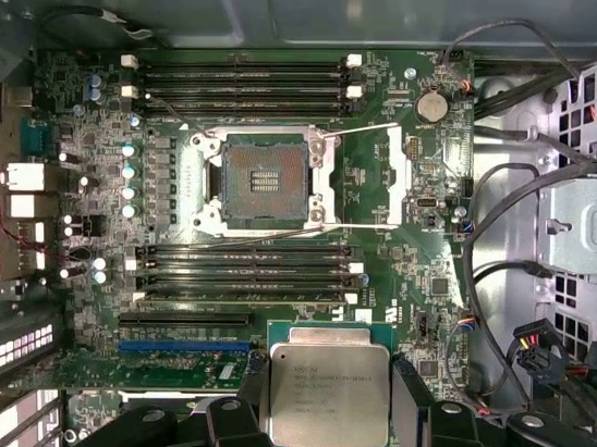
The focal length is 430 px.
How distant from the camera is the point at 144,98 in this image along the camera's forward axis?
295 millimetres

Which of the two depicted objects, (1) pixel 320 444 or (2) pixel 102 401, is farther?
(2) pixel 102 401

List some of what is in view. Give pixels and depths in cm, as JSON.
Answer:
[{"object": "cpu", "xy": [329, 388], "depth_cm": 15.2}]

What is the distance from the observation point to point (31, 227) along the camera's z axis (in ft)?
0.95

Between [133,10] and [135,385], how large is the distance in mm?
216

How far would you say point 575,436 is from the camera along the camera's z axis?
0.10 meters

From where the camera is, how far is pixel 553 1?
23.1cm

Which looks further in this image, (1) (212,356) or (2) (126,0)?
(1) (212,356)

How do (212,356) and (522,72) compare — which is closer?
(212,356)

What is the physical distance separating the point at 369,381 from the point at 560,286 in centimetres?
21.7

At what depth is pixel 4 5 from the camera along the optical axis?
23.6 centimetres

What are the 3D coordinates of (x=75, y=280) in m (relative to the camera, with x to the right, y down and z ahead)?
(-0.157, 0.040, 0.307)

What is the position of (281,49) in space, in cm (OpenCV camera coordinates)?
(-1.1, -12.0, 29.7)

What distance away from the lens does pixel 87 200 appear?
0.30 meters

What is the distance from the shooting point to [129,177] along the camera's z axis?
295 mm

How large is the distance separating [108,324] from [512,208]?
0.992 feet

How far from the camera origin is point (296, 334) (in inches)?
6.15

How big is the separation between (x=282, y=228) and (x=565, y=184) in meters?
0.17
